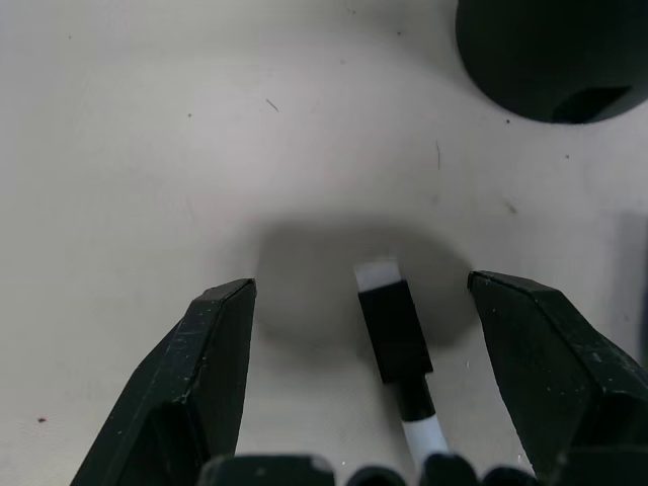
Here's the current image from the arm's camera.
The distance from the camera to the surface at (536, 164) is 11 cm.
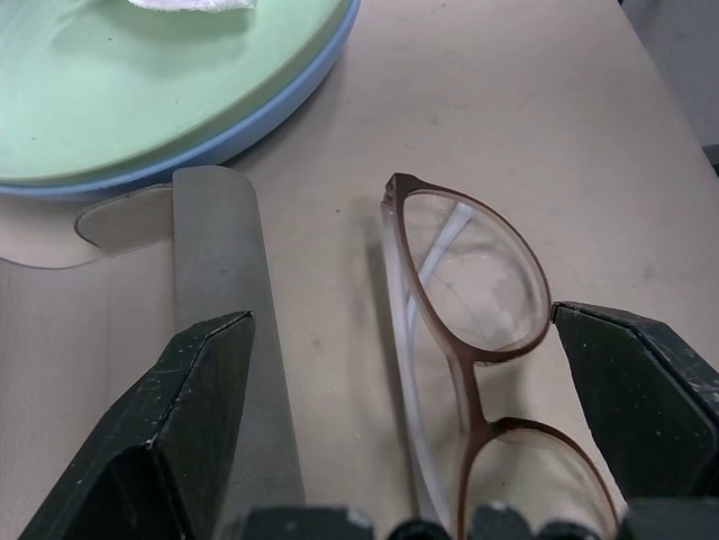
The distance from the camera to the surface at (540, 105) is 16 cm.
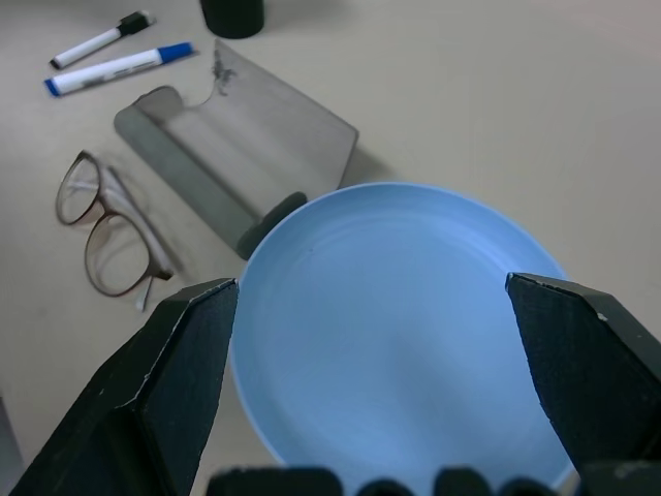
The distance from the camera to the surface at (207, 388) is 8 cm.
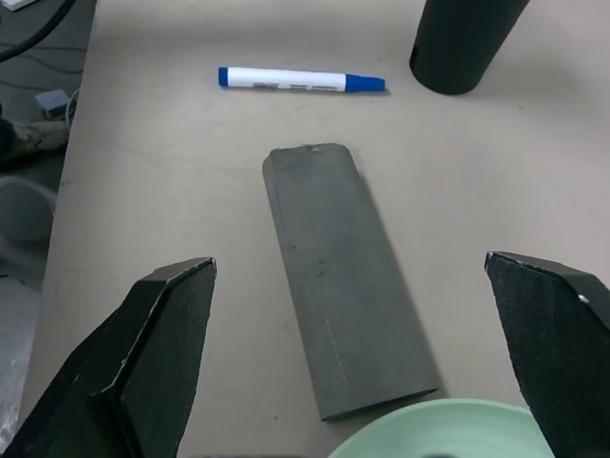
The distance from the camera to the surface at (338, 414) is 20 cm.
